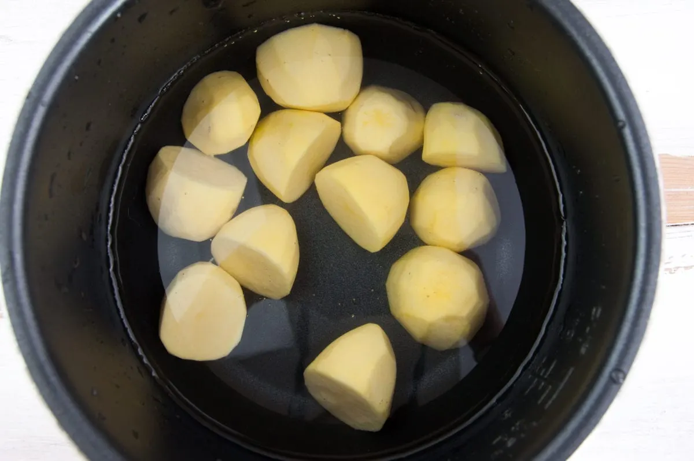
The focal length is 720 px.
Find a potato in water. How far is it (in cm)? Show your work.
Pixel: (355, 377)
Edge pixels: (351, 426), (362, 325)
Apparent size = √((362 − 351)² + (426 − 325)²) = 102 px
Actual size ≈ 4.7 cm
Depth = focal length × actual size ÷ apparent size = 720 × 4.7 ÷ 102 = 33.2 cm
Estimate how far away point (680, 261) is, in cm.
31.6
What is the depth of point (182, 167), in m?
0.345
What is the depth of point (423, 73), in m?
0.365
